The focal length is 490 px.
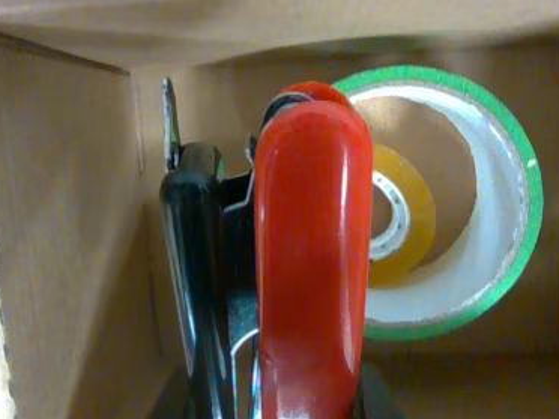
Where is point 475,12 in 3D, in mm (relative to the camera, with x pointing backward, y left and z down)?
(-134, -54, -54)

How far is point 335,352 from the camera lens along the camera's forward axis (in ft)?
0.233

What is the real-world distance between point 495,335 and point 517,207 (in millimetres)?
79

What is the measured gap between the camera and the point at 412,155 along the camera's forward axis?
8.05 inches

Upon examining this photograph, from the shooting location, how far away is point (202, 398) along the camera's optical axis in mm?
77

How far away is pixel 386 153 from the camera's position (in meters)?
0.198

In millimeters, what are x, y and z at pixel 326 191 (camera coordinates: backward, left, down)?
(-66, -6, -2)

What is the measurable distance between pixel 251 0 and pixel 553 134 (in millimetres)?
146

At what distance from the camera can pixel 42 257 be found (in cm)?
14.9

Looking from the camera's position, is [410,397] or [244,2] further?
[410,397]

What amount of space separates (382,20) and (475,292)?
93mm

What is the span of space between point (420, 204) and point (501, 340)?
7.4cm

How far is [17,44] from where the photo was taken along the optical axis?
135 mm

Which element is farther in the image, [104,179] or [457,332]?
[457,332]

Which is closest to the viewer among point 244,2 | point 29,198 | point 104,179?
point 244,2

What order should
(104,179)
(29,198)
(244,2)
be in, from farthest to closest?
(104,179) → (29,198) → (244,2)

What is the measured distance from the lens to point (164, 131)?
0.211 meters

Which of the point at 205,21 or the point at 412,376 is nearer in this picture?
the point at 205,21

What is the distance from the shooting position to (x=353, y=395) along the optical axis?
0.241 feet

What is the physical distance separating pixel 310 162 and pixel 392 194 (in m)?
0.138

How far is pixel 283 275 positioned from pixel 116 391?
151 mm

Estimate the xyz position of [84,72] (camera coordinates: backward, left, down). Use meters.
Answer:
(-0.173, 0.070, -0.049)

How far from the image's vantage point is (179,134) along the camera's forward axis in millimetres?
211
